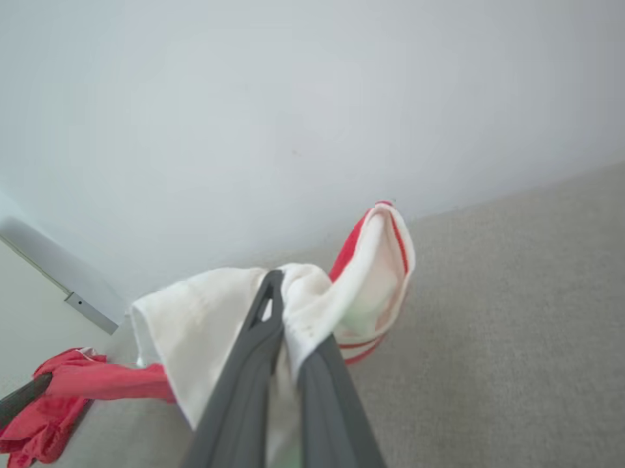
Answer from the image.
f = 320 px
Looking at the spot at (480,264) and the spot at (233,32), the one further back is the spot at (233,32).
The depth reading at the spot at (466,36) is 18.5 in.
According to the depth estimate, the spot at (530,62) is 18.7 in from the camera.
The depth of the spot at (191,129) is 22.8 in.
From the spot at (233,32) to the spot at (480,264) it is 19.0 in.
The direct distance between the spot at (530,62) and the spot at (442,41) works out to 5.1 in.
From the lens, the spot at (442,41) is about 18.8 in away.
